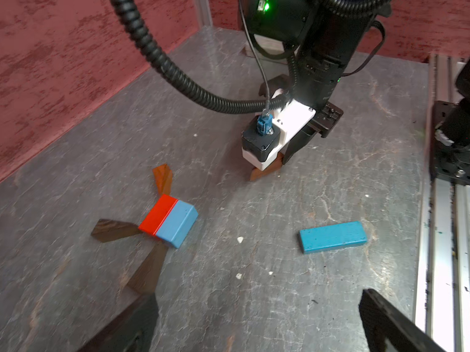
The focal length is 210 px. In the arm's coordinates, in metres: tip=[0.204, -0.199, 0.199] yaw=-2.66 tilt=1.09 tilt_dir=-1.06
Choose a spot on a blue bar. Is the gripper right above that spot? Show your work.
Blue bar: pixel (327, 237)
Going straight down, the gripper lands at: (269, 326)
Error right in the image ≈ 0.086 m
Error up in the image ≈ 0.097 m
Image right, in the arm's axes = (cos(yaw), sin(yaw)) = (cos(-2.66), sin(-2.66)) = (-0.886, -0.463)
Image up, in the arm's axes = (-sin(yaw), cos(yaw)) = (0.463, -0.886)
Move = error right · image right + error up · image up = 0.086 · (-0.886, -0.463) + 0.097 · (0.463, -0.886) = (-0.031, -0.126) m
Goal = tip + move = (0.204, -0.199) + (-0.031, -0.126) = (0.173, -0.325) m
Distance to move = √((-0.031)² + (-0.126)²) = 0.130 m
Lined up (within 0.02 m)? 0.130 ≥ 0.02, so no
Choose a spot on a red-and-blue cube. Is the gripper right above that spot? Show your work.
Red-and-blue cube: pixel (169, 221)
Going straight down, the gripper lands at: (269, 326)
Error right in the image ≈ -0.141 m
Error up in the image ≈ 0.120 m
Image right, in the arm's axes = (cos(yaw), sin(yaw)) = (cos(-2.66), sin(-2.66)) = (-0.886, -0.463)
Image up, in the arm's axes = (-sin(yaw), cos(yaw)) = (0.463, -0.886)
Move = error right · image right + error up · image up = -0.141 · (-0.886, -0.463) + 0.120 · (0.463, -0.886) = (0.180, -0.041) m
Goal = tip + move = (0.204, -0.199) + (0.180, -0.041) = (0.384, -0.240) m
Distance to move = √(0.180² + (-0.041)²) = 0.185 m
Lined up (within 0.02 m)? 0.185 ≥ 0.02, so no
